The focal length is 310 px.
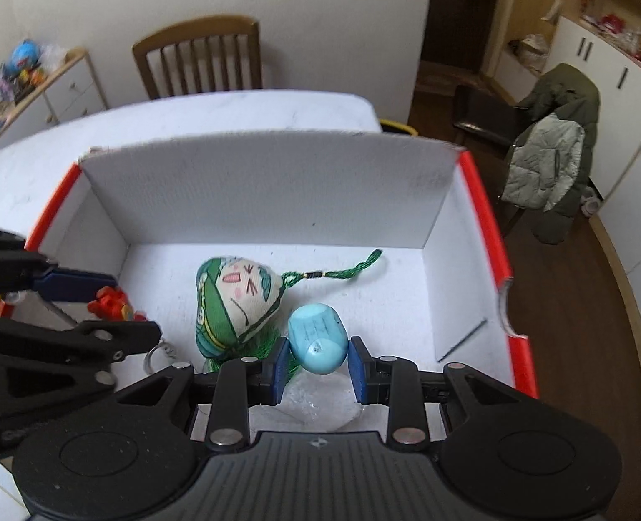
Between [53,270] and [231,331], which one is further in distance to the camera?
[231,331]

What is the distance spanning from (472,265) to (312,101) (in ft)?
1.124

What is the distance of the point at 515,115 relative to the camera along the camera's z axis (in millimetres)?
1048

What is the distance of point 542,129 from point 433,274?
0.936m

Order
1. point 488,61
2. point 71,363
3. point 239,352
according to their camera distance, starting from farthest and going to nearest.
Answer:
point 488,61 > point 239,352 > point 71,363

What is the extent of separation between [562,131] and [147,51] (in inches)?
53.91

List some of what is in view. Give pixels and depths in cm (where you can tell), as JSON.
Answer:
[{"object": "green plush toy", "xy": [234, 305], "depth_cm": 18.5}, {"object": "wooden chair", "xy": [200, 55], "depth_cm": 84.0}, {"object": "clear plastic bag", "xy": [317, 405]}, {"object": "coat", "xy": [555, 151], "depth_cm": 76.3}, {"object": "blue egg-shaped toy", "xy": [318, 345], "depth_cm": 13.8}]

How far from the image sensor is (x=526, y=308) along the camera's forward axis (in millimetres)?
1048

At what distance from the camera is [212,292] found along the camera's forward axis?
0.192m

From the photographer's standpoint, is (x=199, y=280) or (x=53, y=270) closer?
(x=53, y=270)

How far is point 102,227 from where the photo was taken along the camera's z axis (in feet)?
0.713

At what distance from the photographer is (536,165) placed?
0.841m

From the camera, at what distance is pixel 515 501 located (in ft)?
0.104

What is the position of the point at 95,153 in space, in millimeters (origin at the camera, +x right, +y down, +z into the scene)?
(-165, -80, 175)

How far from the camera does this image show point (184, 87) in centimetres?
91.1

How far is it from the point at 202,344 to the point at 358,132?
161 mm

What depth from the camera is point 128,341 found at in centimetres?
11.9

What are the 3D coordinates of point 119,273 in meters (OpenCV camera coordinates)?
(-0.184, 0.011, 0.245)
